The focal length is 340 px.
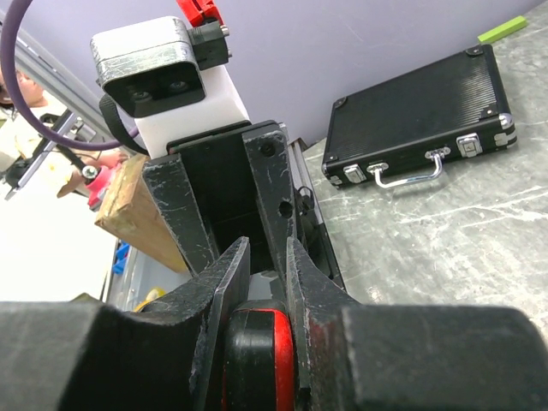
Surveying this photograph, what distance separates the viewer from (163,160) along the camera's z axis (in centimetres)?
17.3

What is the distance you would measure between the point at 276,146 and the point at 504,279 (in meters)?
0.37

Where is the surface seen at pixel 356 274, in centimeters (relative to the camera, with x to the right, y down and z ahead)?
(11.7, 10.9, 51.6)

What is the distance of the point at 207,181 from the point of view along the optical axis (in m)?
0.19

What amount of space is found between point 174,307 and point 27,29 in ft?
2.52

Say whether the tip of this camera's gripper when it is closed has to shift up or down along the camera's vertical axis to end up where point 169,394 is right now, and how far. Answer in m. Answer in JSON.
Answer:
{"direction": "down", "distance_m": 0.016}

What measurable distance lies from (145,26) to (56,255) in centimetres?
288.4

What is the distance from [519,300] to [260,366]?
40.8 centimetres

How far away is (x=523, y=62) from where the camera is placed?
0.57 metres

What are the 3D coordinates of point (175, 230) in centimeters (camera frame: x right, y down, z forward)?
(-5.5, 1.4, 17.8)

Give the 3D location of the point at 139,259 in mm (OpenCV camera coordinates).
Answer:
(-373, 150, 893)

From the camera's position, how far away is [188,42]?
14.9cm

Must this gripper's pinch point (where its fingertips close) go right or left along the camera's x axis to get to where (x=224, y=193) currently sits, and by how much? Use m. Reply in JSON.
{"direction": "left", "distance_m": 0.027}

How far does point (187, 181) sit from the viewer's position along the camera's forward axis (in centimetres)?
17.4

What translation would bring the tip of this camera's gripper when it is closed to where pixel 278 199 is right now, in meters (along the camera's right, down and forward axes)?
(0.005, -0.021, 0.032)

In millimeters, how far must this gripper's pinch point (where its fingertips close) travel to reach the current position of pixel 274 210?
36

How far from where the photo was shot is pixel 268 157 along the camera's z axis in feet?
0.58

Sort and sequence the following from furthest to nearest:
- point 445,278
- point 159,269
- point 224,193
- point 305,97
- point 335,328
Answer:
point 159,269 → point 305,97 → point 445,278 → point 224,193 → point 335,328

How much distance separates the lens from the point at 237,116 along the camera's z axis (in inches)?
7.36

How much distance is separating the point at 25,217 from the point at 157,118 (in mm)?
2828

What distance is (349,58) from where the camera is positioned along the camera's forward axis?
2.283 feet

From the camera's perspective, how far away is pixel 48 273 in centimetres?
242.7

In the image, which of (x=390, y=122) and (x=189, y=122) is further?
(x=390, y=122)

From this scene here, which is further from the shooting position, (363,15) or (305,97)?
(305,97)

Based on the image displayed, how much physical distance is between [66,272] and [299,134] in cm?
248.3

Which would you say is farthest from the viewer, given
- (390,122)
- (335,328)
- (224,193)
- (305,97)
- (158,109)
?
(305,97)

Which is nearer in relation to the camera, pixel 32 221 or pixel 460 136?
pixel 460 136
